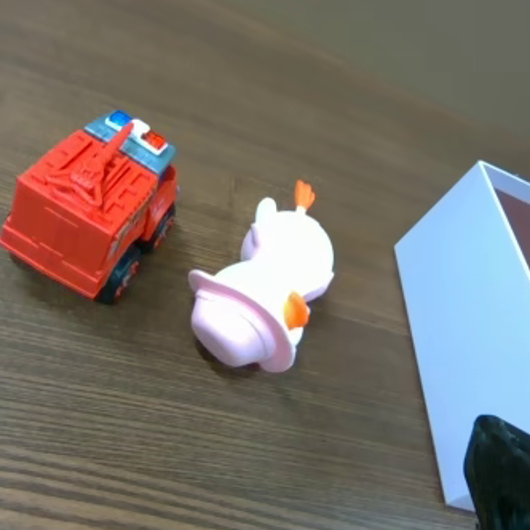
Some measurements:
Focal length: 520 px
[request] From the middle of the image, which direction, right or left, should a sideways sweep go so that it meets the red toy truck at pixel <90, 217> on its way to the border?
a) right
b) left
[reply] b) left
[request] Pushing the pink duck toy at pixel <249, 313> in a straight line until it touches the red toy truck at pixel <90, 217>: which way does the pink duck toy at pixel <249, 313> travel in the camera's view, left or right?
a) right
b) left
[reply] b) left
